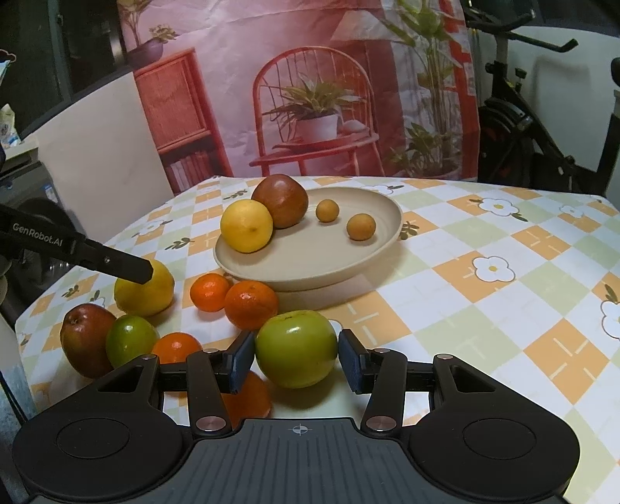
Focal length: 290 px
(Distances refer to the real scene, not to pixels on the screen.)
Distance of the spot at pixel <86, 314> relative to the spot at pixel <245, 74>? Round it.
0.83 metres

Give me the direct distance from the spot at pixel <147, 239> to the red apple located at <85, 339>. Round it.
0.30 metres

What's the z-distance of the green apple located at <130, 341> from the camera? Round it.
0.18 metres

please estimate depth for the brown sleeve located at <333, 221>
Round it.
can't see any brown sleeve

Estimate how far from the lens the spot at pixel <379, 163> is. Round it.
0.97 metres

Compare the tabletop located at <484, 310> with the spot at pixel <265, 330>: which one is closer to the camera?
the spot at pixel <265, 330>

